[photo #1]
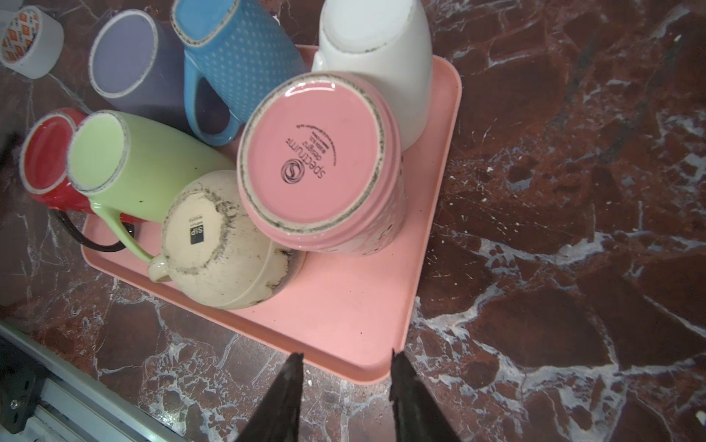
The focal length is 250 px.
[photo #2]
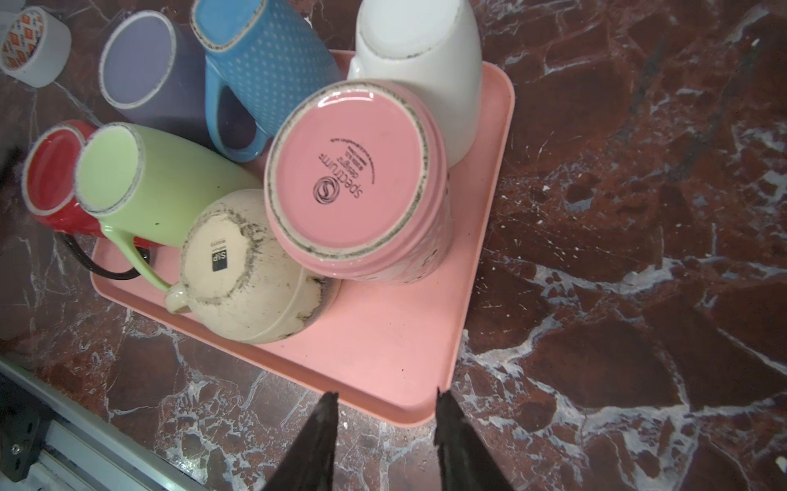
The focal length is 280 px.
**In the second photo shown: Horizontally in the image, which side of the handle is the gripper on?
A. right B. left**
A.

